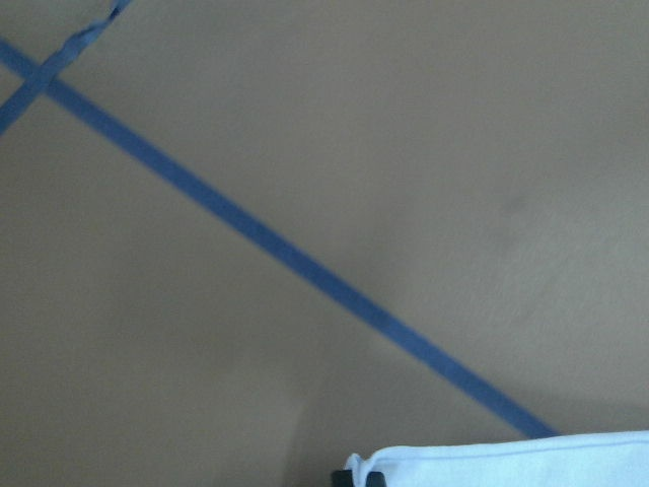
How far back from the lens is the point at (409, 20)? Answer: That's 11.3 inches.
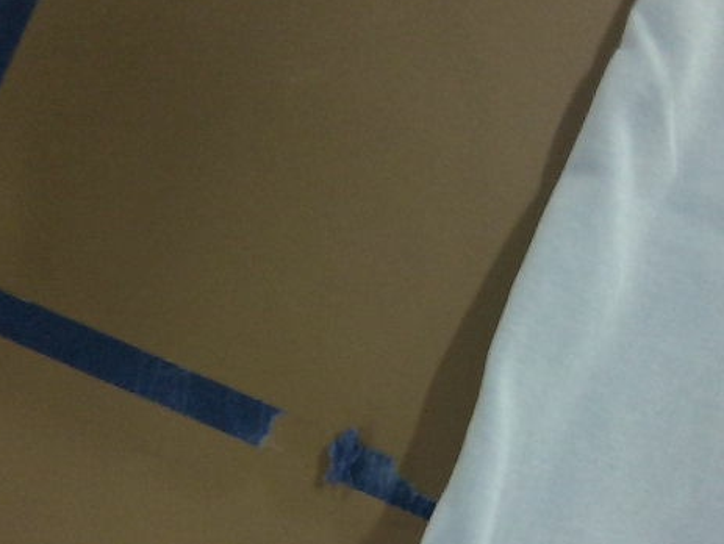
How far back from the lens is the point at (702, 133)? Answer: That's 6.7 inches.
